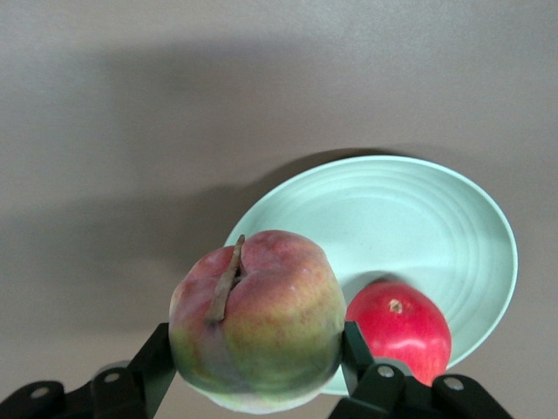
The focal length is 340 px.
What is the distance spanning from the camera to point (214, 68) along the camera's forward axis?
20.3 centimetres

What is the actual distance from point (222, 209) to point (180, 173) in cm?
3.8

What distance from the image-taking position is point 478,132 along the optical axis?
0.22 m

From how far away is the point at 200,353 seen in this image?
0.12 metres

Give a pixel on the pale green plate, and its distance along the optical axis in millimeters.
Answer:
(392, 210), 239 millimeters

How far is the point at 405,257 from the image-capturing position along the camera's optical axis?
256 mm

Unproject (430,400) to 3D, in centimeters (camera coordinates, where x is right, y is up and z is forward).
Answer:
(4.6, -5.8, 10.2)

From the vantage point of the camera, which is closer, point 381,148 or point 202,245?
point 381,148

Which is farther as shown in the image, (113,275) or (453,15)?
(113,275)

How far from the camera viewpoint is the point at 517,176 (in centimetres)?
23.0

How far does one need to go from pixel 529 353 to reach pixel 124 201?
370 mm

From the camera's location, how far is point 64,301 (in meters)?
0.28

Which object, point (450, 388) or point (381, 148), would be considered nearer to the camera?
point (450, 388)

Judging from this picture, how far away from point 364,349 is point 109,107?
0.20 metres

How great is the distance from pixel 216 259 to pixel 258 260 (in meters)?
0.02

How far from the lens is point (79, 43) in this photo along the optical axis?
0.20m

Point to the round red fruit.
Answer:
(400, 327)

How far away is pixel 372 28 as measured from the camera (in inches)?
7.57

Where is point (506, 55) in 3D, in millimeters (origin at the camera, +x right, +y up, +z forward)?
(134, 92, 198)
